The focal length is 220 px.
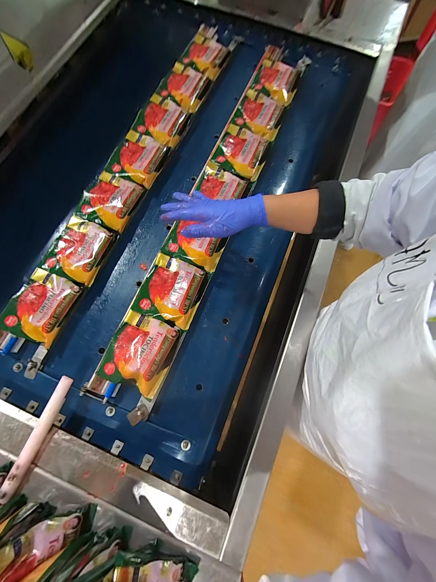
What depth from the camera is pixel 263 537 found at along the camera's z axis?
1004 mm

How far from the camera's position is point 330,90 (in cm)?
75.4

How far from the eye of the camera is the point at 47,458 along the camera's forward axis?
0.388 metres

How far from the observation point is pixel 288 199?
13.71 inches

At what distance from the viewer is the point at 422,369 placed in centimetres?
13.7

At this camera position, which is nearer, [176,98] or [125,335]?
[125,335]

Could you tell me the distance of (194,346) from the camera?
0.477 meters

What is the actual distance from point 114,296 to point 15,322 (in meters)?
0.204

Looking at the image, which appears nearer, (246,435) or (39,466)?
(39,466)

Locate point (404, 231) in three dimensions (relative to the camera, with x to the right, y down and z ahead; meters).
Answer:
(0.225, -0.072, 0.272)

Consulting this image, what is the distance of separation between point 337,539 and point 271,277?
1.332 metres

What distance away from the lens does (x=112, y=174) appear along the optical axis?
57.5 centimetres

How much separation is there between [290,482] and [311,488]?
3.97 inches

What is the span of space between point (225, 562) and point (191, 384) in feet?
0.909

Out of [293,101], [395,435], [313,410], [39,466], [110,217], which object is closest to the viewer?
[395,435]

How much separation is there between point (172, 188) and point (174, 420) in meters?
0.563

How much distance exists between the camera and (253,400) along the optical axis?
766 millimetres

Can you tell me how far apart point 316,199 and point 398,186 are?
0.315 ft

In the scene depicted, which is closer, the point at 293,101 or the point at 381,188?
the point at 381,188

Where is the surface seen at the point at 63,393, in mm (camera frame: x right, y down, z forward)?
(-288, 191, 402)

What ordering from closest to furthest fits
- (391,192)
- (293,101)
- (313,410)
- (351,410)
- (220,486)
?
(351,410), (313,410), (391,192), (220,486), (293,101)

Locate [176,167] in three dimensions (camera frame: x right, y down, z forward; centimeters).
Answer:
(-11.8, -34.6, 61.5)

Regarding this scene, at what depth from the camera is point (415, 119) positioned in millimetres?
701
